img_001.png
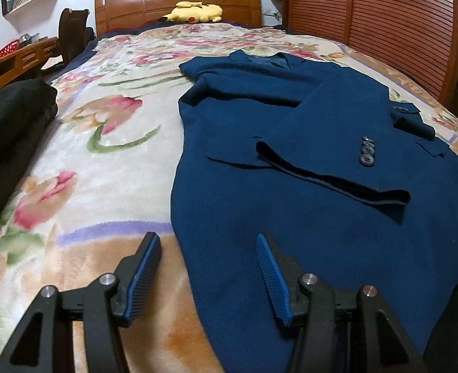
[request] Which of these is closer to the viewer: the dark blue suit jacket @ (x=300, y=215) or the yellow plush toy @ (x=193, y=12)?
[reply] dark blue suit jacket
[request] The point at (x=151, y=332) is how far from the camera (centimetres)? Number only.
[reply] 8.3
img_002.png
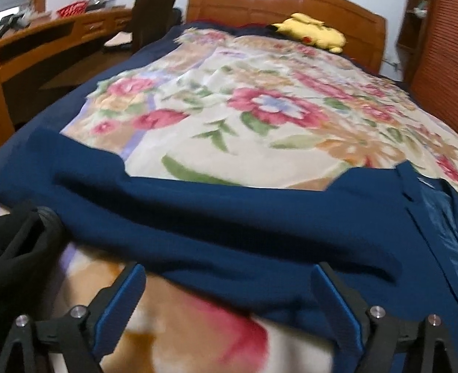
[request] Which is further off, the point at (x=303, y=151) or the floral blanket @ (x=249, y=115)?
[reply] floral blanket @ (x=249, y=115)
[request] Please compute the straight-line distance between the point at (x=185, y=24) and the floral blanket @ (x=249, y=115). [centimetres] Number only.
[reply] 119.2
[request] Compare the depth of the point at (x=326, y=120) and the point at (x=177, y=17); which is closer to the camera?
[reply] point at (x=326, y=120)
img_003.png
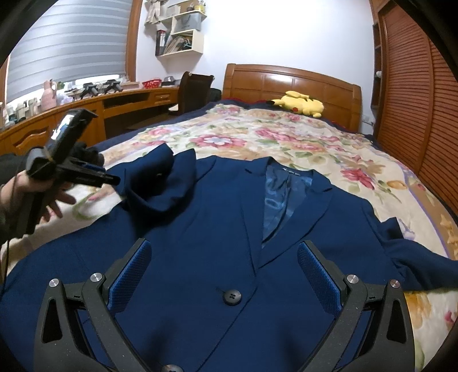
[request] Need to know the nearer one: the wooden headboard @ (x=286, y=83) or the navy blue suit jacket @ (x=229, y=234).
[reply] navy blue suit jacket
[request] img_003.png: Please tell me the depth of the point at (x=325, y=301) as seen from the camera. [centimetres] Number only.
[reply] 6.5
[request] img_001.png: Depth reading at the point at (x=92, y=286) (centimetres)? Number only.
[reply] 6.3
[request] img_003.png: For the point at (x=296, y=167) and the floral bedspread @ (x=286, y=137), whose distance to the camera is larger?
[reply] floral bedspread @ (x=286, y=137)
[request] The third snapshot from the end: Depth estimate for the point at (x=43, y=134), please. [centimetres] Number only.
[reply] 24.8
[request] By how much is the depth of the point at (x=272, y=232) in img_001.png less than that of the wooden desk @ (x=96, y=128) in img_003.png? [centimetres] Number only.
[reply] 84.1
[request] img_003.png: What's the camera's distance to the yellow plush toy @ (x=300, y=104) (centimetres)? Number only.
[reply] 130.4
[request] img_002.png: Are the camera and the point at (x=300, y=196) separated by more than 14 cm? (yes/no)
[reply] Yes
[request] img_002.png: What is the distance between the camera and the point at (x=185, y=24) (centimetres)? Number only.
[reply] 111.1
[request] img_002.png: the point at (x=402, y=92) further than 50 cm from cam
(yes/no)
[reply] Yes
